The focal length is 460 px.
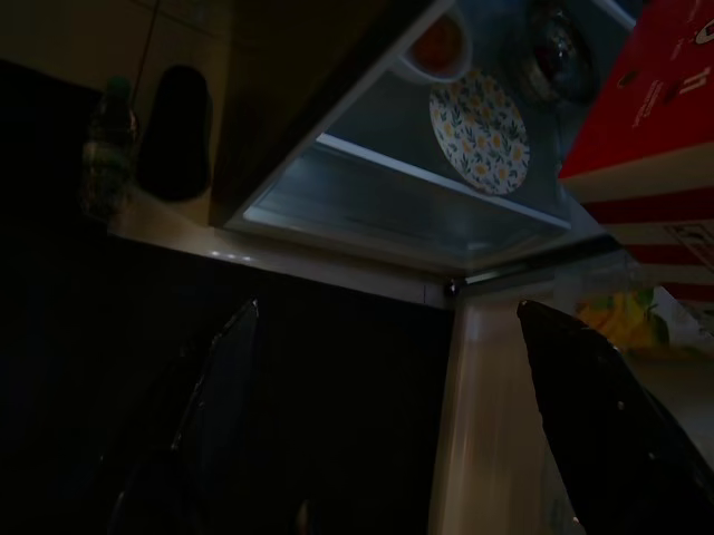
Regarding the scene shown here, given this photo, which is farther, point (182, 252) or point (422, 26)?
point (182, 252)

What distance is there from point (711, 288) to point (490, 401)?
1.755 feet

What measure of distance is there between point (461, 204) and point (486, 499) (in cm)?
45.3

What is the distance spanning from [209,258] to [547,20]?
0.637m

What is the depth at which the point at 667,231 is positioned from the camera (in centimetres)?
23.5

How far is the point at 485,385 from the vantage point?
765 millimetres

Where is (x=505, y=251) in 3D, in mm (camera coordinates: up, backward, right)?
(19, -814, 267)

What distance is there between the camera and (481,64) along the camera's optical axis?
670mm

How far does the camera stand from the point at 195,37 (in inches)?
30.47

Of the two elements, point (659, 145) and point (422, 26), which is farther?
point (422, 26)

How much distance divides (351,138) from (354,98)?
0.127 m

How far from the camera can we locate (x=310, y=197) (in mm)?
672

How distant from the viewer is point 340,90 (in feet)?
1.253

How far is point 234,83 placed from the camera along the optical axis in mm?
715

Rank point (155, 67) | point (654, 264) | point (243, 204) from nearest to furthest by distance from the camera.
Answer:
point (654, 264) → point (243, 204) → point (155, 67)

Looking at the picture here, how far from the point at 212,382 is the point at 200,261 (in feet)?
2.130

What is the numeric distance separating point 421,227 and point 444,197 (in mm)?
143

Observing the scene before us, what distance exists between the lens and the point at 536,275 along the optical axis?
0.751m

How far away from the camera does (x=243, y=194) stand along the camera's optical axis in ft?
1.932

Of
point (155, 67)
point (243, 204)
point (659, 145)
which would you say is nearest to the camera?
point (659, 145)

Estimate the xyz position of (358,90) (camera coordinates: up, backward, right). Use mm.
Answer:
(146, -382, 0)

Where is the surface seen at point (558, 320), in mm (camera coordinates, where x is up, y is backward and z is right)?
(-12, -94, 42)

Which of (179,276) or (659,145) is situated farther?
(179,276)
